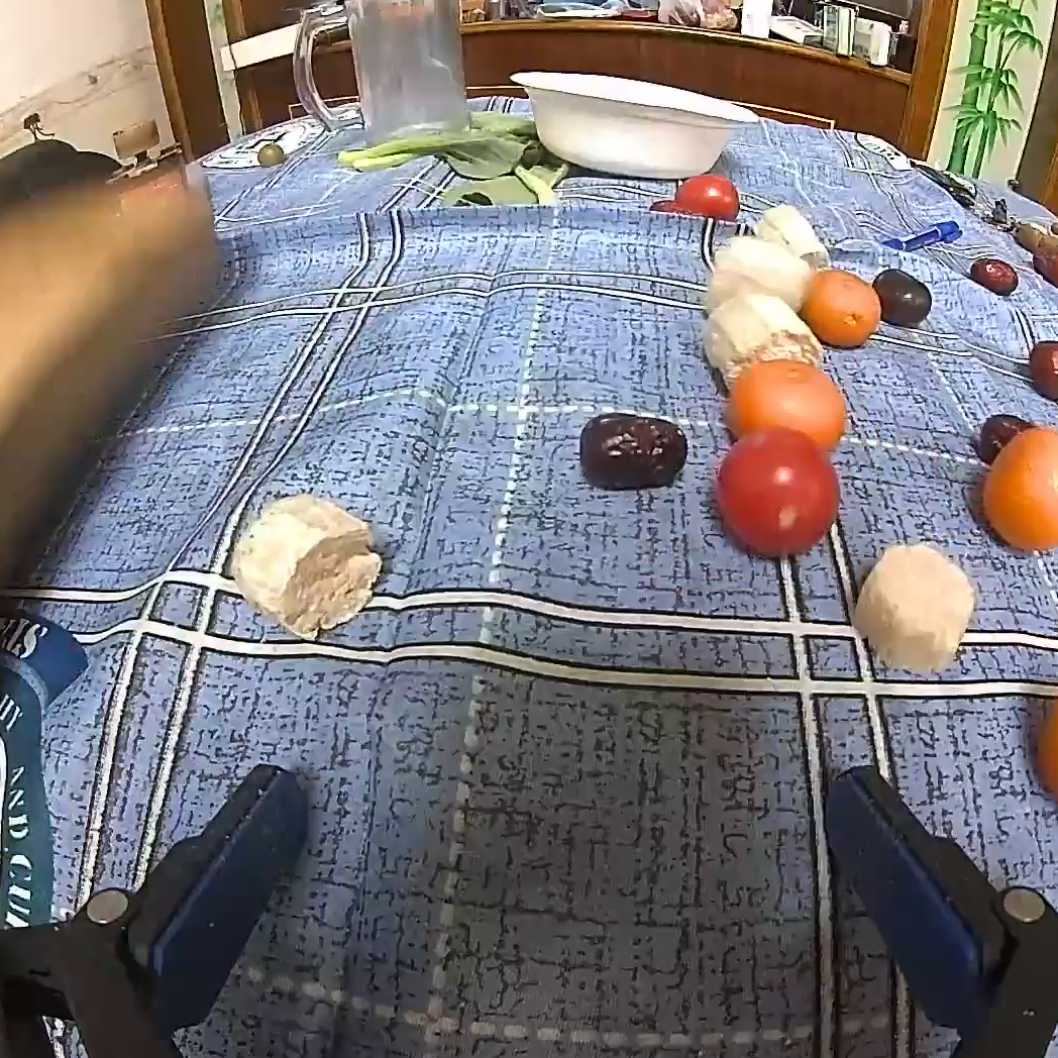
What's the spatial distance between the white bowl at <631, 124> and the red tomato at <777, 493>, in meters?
0.266 m
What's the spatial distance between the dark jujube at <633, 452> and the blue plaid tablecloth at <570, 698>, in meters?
0.063 m
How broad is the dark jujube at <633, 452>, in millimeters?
19 mm
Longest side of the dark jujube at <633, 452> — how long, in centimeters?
2.8 cm
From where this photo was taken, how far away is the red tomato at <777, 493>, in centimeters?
12.7 cm
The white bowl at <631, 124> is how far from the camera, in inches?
10.4 in
